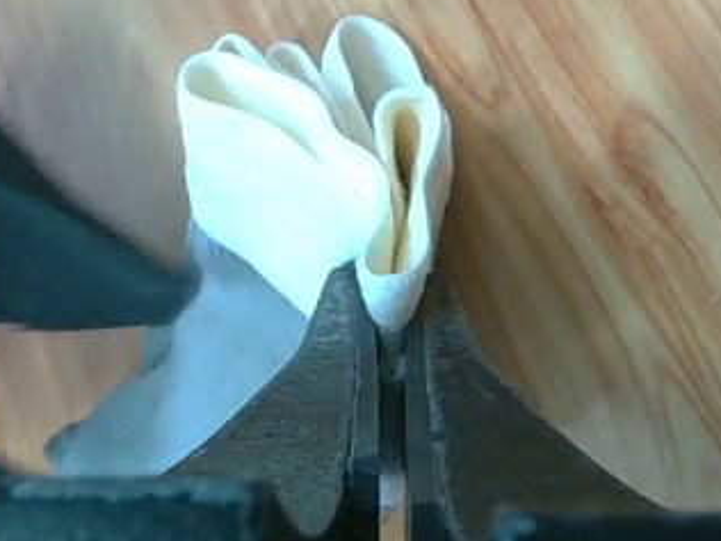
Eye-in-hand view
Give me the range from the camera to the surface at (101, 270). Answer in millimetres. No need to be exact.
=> 202 millimetres
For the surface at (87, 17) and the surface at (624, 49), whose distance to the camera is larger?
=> the surface at (87, 17)
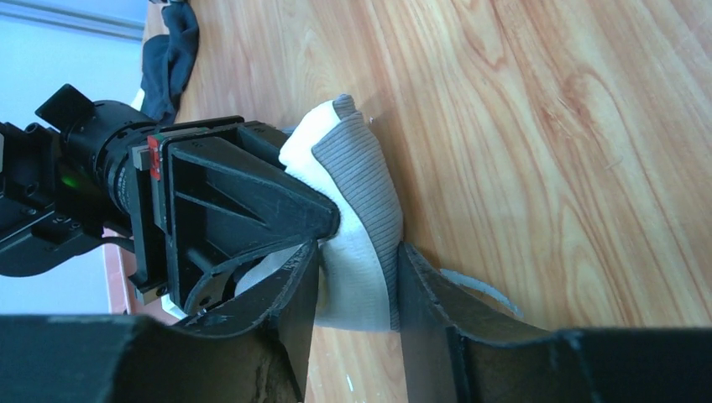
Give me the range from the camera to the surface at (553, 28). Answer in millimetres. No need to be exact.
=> 101 millimetres
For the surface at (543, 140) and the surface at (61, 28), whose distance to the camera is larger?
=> the surface at (61, 28)
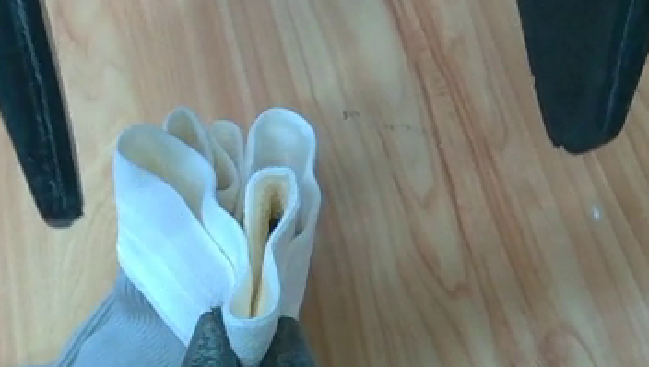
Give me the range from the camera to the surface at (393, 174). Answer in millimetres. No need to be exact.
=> 208 millimetres
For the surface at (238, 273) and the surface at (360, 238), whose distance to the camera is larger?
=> the surface at (360, 238)
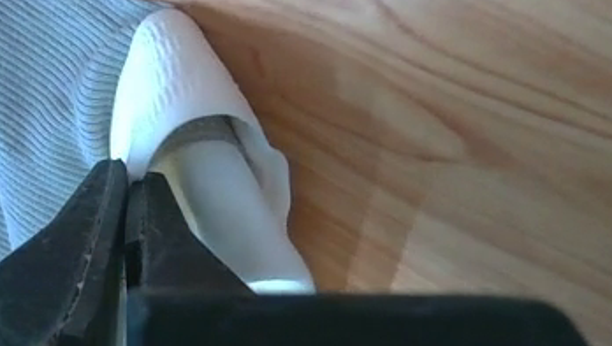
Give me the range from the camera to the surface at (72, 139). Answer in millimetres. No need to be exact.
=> 183 millimetres
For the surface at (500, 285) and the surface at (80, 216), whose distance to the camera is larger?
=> the surface at (500, 285)
